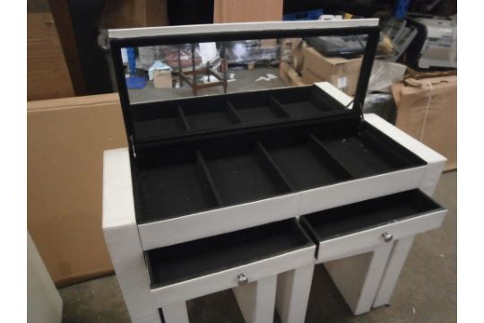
<question>From where the camera stands, is the cardboard box at (70, 181) or the black jewellery tray at (249, 130) closer? Reply in plain English.</question>
<answer>The nearer to the camera, of the cardboard box at (70, 181) and the black jewellery tray at (249, 130), is the black jewellery tray.</answer>
<question>The black jewellery tray at (249, 130) length? Reply in plain English.</question>
<answer>Measured end to end, the black jewellery tray at (249, 130) is approximately 85 centimetres.</answer>
